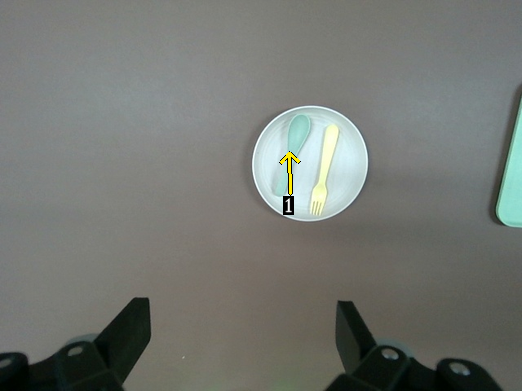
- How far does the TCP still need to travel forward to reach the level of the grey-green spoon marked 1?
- 0.396 metres
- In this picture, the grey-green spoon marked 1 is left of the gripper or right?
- Right
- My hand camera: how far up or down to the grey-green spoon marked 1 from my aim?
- 0.107 metres up
